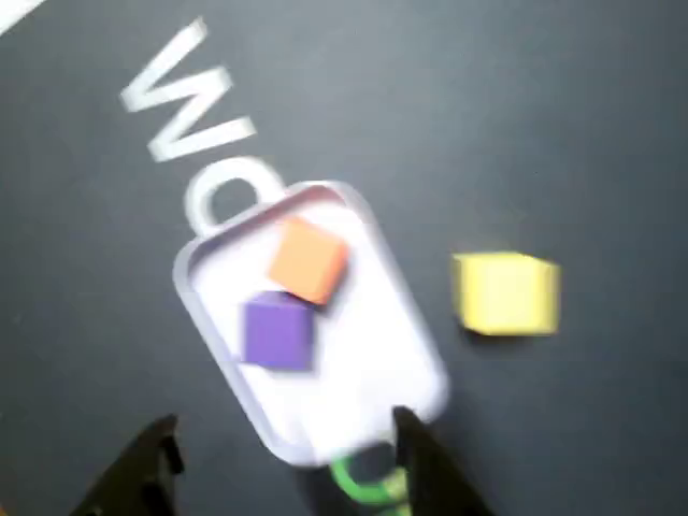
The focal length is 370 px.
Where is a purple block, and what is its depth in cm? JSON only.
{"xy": [277, 332], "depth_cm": 15.1}
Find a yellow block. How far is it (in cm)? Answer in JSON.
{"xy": [505, 291], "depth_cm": 13.3}
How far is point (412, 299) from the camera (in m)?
0.16
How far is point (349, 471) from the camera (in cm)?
18.3
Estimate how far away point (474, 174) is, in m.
0.15
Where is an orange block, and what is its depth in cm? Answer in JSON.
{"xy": [309, 259], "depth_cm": 14.6}
